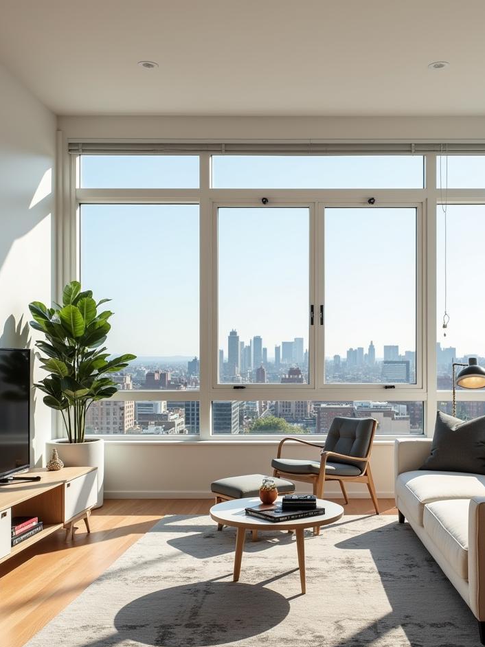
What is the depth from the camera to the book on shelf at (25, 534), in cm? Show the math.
Edge pixels: (11, 541), (43, 524)
Real span across the line of sight ≈ 21.4 cm
Span in the image = √((43 − 11)² + (541 − 524)²) = 36 px
Focal length ≈ 650 px
Distance from the camera = focal length × real span ÷ span in the image = 650 × 21.4 ÷ 36 = 386.4 cm
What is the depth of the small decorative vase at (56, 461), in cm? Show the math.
Edge pixels: (55, 449), (55, 471)
Real span across the line of sight ≈ 16.1 cm
Span in the image = 471 − 449 = 22 px
Distance from the camera = focal length × real span ÷ span in the image = 650 × 16.1 ÷ 22 = 475.7 cm
